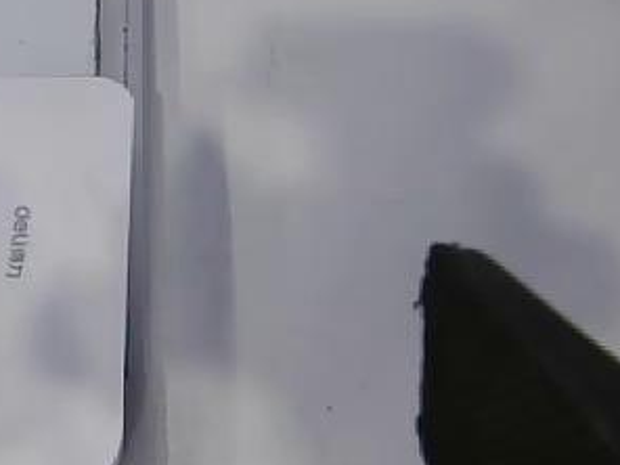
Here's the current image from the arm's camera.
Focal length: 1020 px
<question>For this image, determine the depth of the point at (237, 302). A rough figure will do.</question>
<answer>~332 mm.</answer>
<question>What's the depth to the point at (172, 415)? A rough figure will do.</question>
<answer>~313 mm.</answer>
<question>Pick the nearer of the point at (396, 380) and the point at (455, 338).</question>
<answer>The point at (455, 338).</answer>
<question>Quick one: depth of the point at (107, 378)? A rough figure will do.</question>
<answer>~271 mm.</answer>
